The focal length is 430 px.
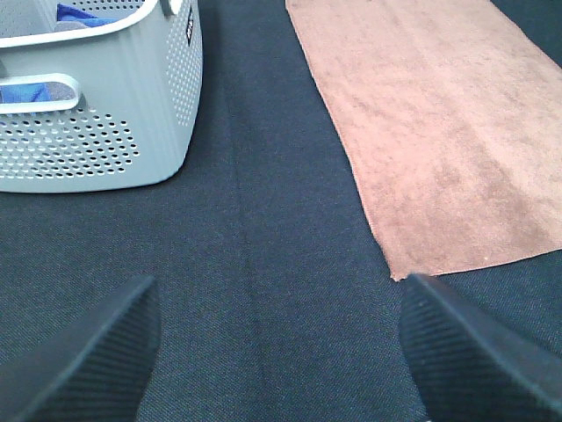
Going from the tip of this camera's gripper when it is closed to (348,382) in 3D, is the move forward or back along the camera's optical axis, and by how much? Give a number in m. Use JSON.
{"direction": "forward", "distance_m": 0.213}

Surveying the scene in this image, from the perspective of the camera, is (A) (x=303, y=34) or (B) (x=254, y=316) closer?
(B) (x=254, y=316)

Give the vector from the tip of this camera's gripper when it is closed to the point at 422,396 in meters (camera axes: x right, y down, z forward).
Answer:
(0.035, 0.019, -0.013)

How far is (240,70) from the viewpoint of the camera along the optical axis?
59.3cm

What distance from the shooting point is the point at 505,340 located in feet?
0.276

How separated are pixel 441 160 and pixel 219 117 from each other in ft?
0.865

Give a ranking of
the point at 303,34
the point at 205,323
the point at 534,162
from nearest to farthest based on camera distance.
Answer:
1. the point at 205,323
2. the point at 534,162
3. the point at 303,34

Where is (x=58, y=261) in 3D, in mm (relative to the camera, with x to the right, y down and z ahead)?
(-206, 65, 407)

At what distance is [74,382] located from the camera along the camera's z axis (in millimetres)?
73

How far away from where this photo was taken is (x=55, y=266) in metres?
0.403

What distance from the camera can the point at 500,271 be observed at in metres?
0.394

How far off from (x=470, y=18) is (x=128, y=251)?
23.54 inches

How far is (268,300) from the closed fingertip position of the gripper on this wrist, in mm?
265

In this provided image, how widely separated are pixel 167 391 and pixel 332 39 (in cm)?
51.3

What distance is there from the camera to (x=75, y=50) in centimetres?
32.4

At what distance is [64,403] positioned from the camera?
0.069 meters

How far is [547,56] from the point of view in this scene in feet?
1.977

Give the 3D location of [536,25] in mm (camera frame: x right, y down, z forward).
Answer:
(385, -250, 655)

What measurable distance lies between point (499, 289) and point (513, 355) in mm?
343

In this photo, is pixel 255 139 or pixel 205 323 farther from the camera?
pixel 255 139

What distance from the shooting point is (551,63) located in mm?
592

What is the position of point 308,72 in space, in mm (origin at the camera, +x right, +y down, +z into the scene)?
(40, -162, 590)

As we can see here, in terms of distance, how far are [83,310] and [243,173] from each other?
0.203 m

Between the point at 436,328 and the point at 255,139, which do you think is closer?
the point at 436,328

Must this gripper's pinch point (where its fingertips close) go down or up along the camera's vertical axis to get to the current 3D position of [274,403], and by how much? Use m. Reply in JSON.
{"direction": "down", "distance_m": 0.126}

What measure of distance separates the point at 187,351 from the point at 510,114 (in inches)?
17.84

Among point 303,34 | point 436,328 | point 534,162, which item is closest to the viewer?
point 436,328
